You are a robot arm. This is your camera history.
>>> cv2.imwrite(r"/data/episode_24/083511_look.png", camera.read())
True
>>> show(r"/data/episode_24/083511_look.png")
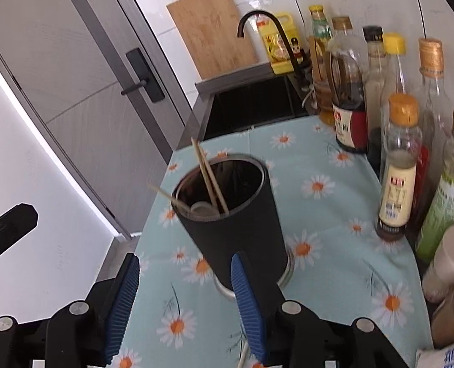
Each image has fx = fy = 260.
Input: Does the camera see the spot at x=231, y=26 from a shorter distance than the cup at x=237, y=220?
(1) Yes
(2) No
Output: 2
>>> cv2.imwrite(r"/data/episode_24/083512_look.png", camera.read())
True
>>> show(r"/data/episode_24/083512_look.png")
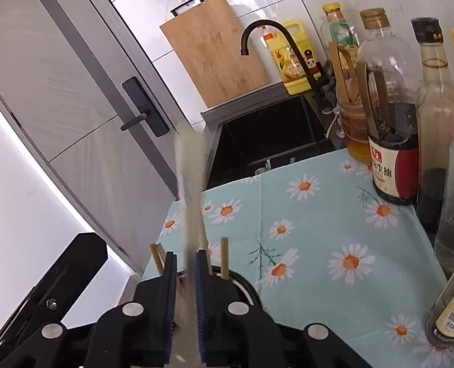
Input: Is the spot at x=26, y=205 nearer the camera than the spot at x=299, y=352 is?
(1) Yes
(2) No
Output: 2
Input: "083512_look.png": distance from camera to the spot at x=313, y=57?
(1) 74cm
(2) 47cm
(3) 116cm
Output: 1
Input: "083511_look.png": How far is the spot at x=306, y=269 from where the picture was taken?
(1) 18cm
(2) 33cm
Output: 2
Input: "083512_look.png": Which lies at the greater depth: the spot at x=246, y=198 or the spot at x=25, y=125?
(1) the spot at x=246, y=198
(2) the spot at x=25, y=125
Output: 2
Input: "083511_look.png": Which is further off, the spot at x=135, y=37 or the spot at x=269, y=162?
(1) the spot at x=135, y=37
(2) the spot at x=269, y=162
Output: 1
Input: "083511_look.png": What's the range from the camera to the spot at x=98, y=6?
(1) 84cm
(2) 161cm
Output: 1
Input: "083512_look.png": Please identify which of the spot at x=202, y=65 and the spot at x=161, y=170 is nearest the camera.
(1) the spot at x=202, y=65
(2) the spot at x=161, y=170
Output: 1
